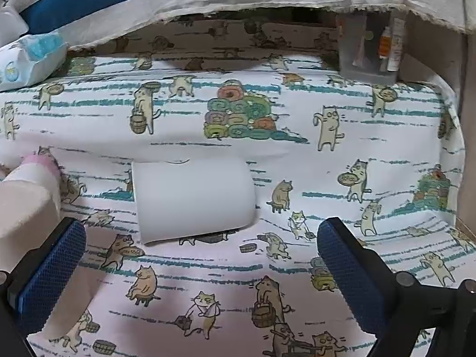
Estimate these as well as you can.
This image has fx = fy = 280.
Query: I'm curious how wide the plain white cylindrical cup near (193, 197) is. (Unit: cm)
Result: About 7.2 centimeters.
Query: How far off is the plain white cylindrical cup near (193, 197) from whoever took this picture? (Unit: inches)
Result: Close to 9.4 inches.
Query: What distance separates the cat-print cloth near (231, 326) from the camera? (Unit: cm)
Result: Roughly 16.8 centimeters from the viewpoint.
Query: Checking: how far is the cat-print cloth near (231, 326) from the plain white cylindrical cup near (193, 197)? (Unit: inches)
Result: About 4.5 inches, straight-line.
